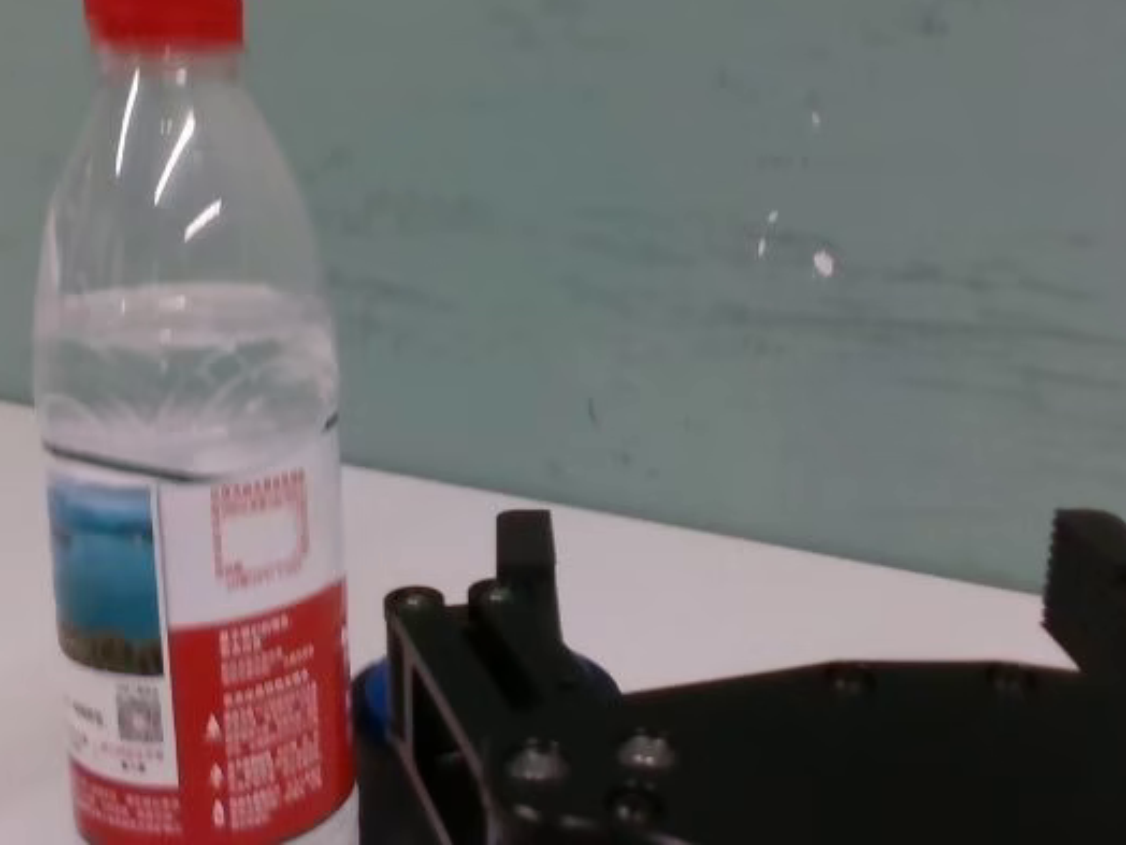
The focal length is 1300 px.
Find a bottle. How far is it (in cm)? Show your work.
Pixel: (183, 338)
Edges: (37, 407), (336, 394)
Span in the image = sqrt((336 - 37)^2 + (407 - 394)^2) = 299 px
True span ≈ 6.2 cm
Distance = focal length * true span / span in the image = 1300 * 6.2 / 299 = 27.0 cm
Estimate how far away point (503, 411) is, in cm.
62.6
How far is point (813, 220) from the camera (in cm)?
52.5
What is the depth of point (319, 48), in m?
0.65
